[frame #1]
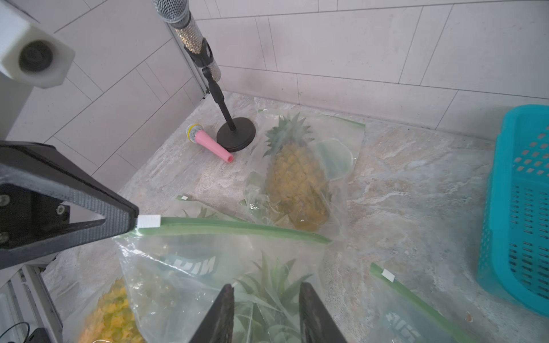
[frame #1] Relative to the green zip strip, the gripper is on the left.
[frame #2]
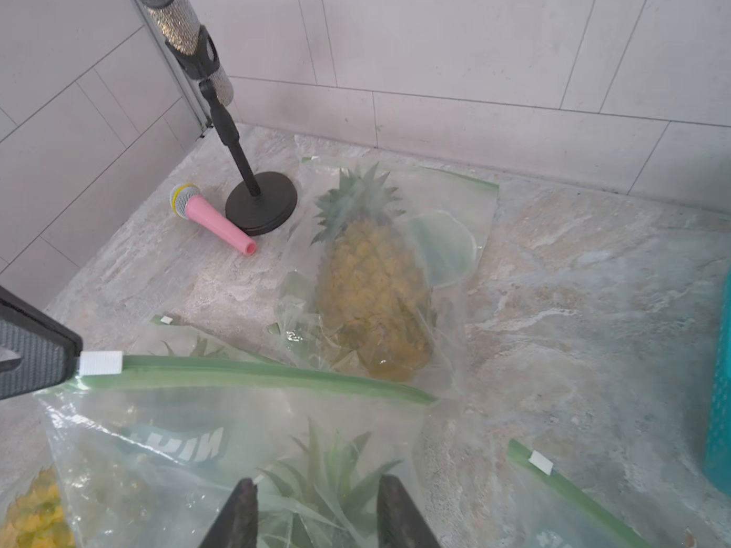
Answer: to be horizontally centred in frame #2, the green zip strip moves left.
